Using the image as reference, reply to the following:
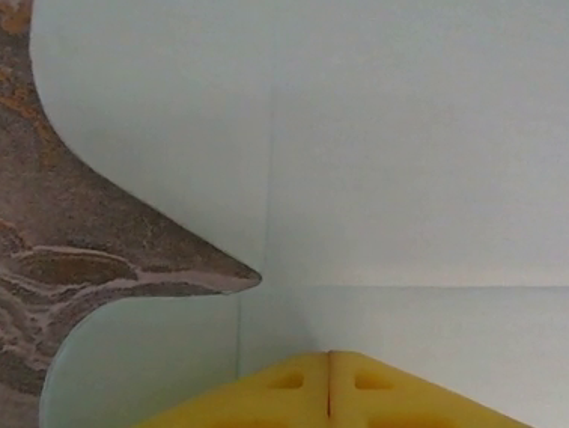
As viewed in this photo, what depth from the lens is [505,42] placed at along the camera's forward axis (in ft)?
0.38

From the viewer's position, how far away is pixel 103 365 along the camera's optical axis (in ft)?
0.30

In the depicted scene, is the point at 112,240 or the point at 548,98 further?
the point at 548,98

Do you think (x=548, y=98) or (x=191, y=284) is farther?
(x=548, y=98)

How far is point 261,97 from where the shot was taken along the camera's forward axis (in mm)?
100

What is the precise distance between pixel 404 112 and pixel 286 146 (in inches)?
0.93

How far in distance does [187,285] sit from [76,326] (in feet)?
0.06

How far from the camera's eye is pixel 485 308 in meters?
0.11

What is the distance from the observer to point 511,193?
112mm

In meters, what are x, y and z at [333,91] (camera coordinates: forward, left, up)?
(0.103, -0.009, 0.022)

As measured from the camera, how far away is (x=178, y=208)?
9.5cm

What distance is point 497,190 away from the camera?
11.1cm

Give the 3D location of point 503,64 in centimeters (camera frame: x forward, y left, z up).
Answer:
(11.4, -4.4, 3.0)

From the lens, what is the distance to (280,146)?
0.10 meters

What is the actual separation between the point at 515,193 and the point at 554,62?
30 mm

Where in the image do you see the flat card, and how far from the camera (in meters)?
(506, 76), 0.114 meters

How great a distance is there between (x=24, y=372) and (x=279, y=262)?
40 millimetres
